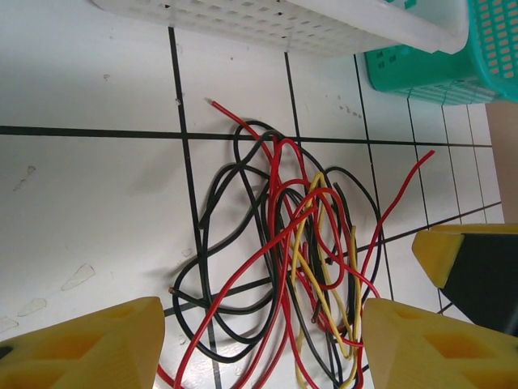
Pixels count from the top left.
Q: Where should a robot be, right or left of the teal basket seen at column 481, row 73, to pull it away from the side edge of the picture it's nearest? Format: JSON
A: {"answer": "left"}
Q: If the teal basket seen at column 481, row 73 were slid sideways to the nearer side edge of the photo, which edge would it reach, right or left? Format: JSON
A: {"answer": "right"}
